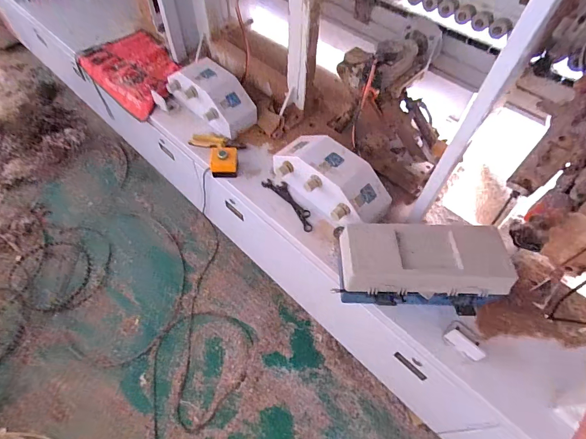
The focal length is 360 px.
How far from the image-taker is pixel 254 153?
116.2 centimetres

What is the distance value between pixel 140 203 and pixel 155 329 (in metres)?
0.639

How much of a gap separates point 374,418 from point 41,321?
133.2 centimetres

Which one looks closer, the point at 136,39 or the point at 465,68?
the point at 465,68

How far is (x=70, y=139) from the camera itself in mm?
1884

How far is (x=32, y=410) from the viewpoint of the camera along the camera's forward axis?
3.993ft

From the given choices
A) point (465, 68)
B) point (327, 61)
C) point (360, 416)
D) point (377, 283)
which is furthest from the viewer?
point (327, 61)

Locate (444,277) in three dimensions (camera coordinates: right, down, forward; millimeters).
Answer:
(332, 127, 803)

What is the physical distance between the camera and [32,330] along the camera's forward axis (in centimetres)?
137.0

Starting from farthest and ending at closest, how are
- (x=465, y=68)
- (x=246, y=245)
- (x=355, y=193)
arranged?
(x=246, y=245) → (x=465, y=68) → (x=355, y=193)

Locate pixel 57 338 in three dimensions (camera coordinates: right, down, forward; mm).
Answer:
(-914, 463, 1330)

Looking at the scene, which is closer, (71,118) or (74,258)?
(74,258)

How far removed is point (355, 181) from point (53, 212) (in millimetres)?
1507

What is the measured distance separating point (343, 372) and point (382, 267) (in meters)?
0.704

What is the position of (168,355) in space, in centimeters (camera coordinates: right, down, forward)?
(-47.8, 52.4, 134.3)

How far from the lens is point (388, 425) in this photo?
4.112ft

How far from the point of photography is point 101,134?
73.18 inches

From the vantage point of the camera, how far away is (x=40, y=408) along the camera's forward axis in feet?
4.021

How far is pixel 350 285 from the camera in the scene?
0.799 m

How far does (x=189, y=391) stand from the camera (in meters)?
1.278

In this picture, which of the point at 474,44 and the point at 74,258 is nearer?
the point at 474,44

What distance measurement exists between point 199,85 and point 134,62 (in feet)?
1.564

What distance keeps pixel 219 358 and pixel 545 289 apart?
1.052 metres
